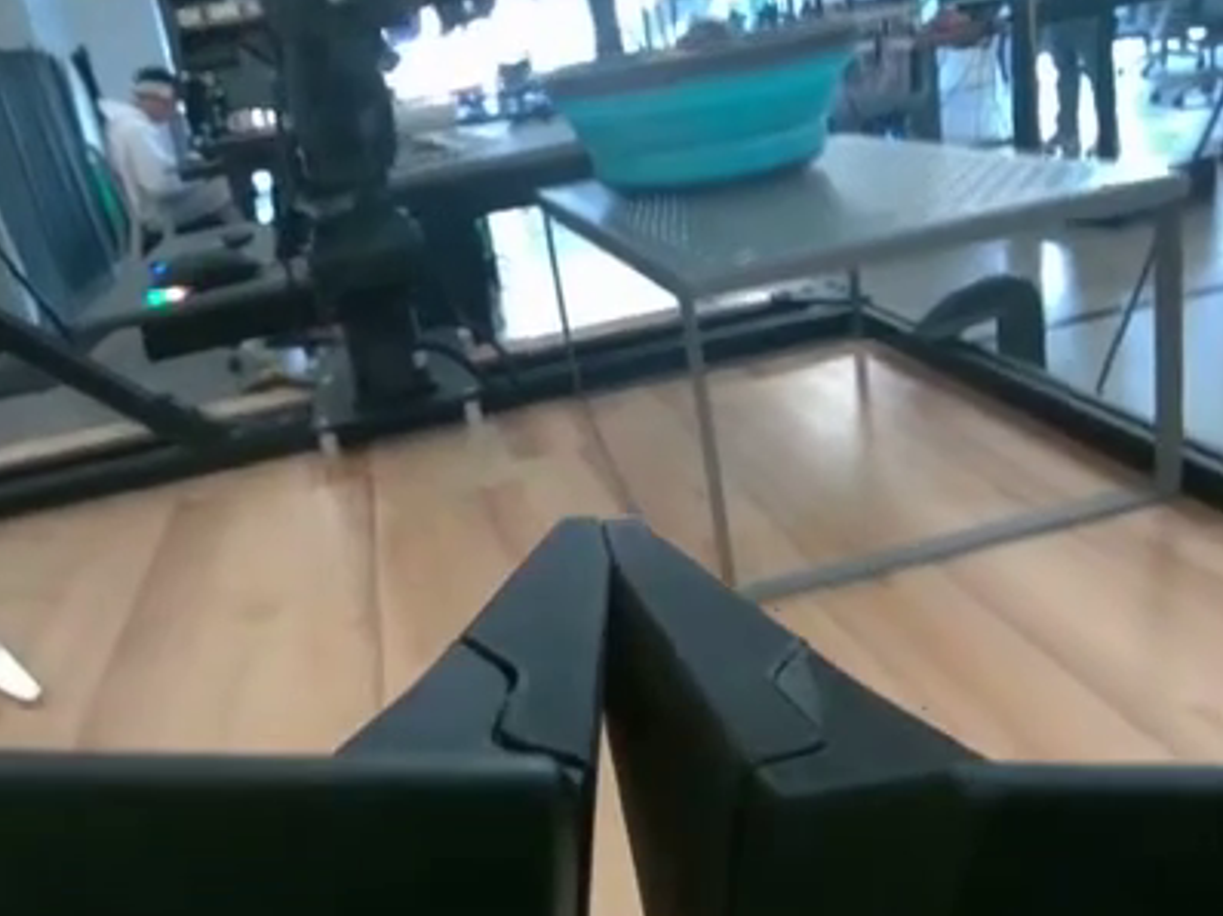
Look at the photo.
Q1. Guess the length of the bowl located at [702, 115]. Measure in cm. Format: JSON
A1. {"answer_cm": 14.5}

